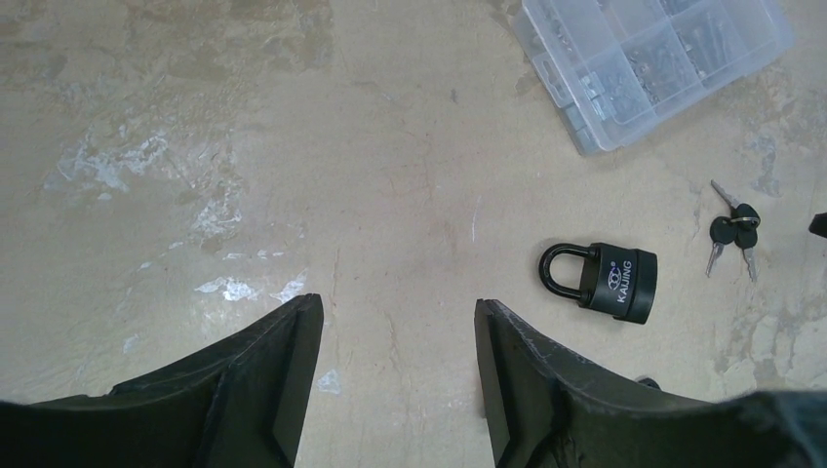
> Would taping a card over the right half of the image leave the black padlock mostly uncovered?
no
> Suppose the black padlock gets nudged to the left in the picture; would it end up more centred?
yes
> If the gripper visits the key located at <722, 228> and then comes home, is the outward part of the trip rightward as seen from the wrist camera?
yes
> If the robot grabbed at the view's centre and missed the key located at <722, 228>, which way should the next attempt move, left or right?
right
